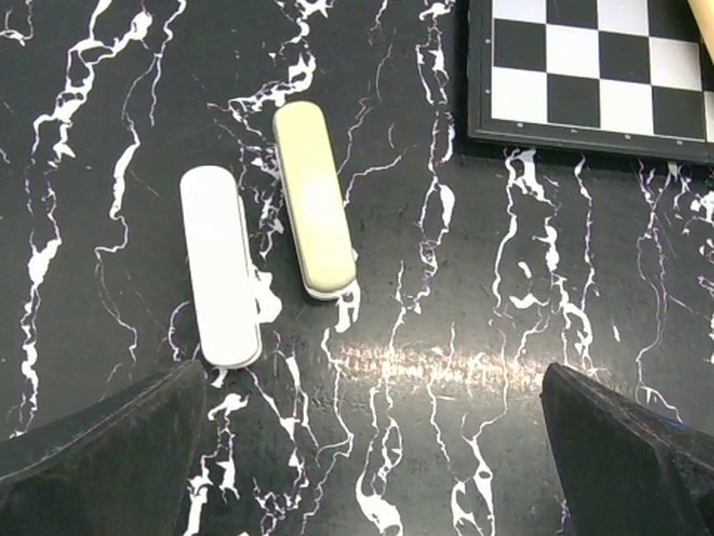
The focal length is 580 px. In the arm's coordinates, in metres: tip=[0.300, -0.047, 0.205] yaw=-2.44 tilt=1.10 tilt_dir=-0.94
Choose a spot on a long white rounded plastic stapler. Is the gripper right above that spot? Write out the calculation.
Long white rounded plastic stapler: at (215, 219)
Where the gripper would land: (334, 412)
Offset right in the picture ~ -0.065 m
Offset up in the picture ~ 0.094 m
Picture right, in the arm's axes = (cos(yaw), sin(yaw)) = (cos(-2.44), sin(-2.44)) = (-0.764, -0.645)
Picture up, in the arm's axes = (-sin(yaw), cos(yaw)) = (0.645, -0.764)
Move = offset right * picture right + offset up * picture up = -0.065 * (-0.764, -0.645) + 0.094 * (0.645, -0.764) = (0.110, -0.030) m
Target = tip + move = (0.300, -0.047) + (0.110, -0.030) = (0.410, -0.077) m
Length of the move = sqrt(0.110**2 + (-0.030)**2) = 0.114 m
Lined up (within 0.02 m)? 0.114 >= 0.02, so no
